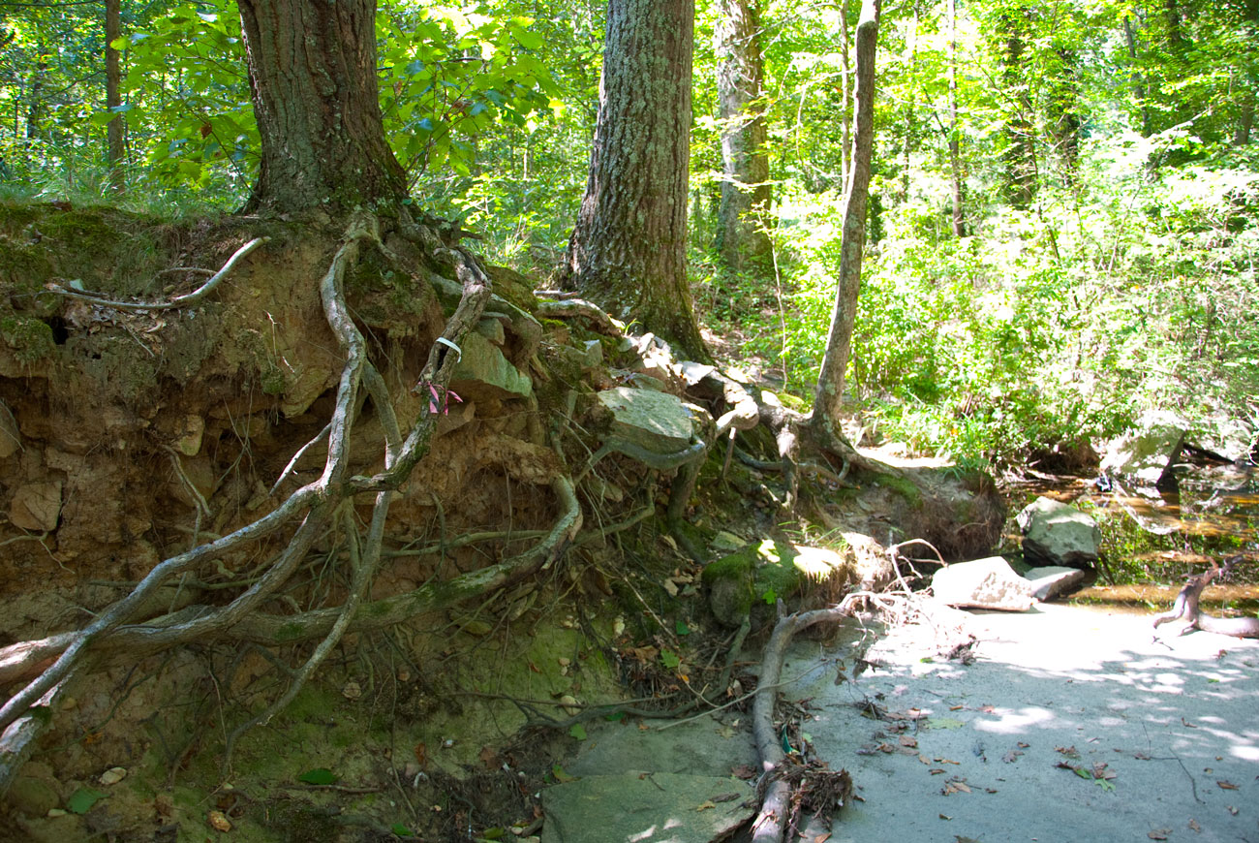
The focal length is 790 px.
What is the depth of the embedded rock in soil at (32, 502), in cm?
298.5
